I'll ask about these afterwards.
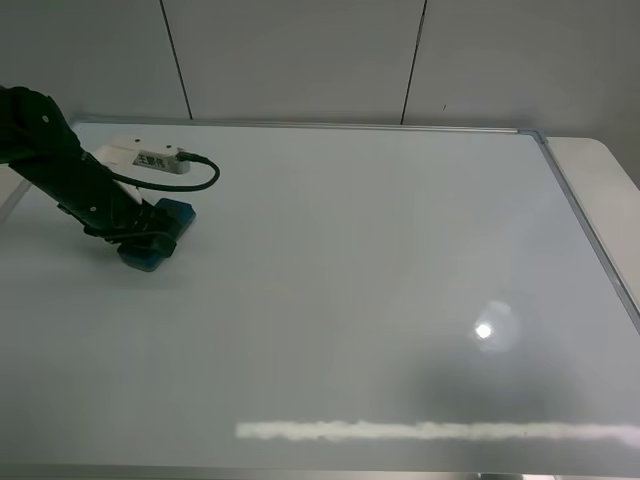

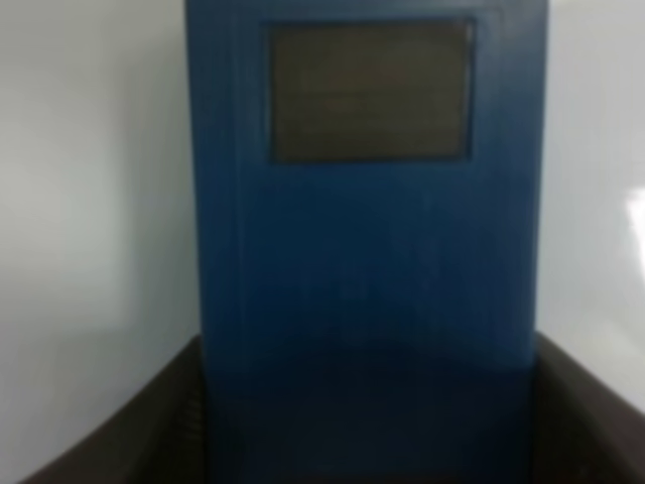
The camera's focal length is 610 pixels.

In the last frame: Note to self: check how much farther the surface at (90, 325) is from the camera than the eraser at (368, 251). 4.4 centimeters
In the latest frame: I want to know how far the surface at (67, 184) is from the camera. 13.6 centimeters
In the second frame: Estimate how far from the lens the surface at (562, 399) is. 9.1 centimeters
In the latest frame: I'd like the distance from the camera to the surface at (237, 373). 9.9 centimeters
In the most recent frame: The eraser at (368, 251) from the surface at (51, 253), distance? 8.0 centimeters
